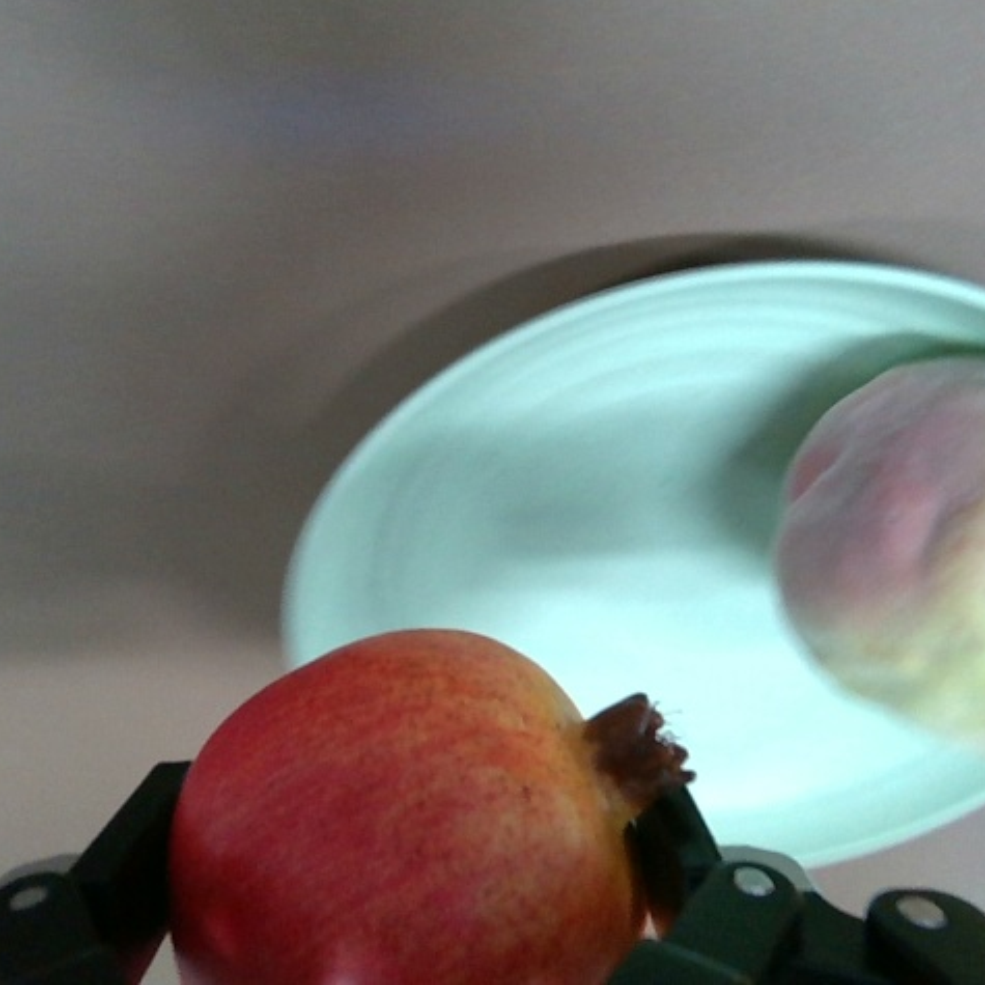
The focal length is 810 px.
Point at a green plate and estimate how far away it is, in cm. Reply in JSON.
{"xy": [631, 550], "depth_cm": 22.4}
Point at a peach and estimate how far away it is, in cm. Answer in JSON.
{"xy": [961, 542], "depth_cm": 13.8}
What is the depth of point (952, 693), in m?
0.147
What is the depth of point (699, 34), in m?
0.152
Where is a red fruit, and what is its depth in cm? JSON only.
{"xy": [403, 809], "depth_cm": 11.4}
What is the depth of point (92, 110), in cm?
16.4
